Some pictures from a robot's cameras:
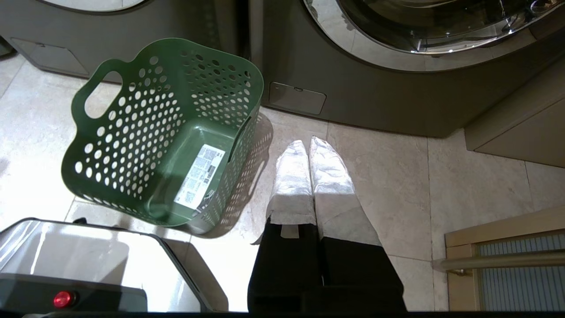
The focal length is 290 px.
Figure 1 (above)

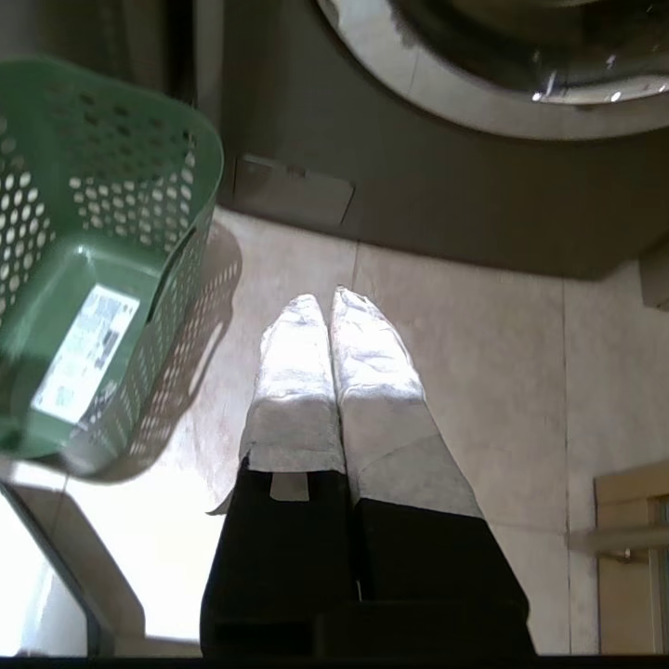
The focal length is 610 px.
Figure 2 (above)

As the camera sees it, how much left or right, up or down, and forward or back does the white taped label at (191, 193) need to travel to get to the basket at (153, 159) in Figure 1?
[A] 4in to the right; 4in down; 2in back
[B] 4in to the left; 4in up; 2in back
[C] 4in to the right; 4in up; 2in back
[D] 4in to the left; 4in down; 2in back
B
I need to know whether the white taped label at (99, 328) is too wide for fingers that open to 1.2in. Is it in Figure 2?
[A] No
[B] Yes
B
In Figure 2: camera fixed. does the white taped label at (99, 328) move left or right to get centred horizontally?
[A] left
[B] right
B
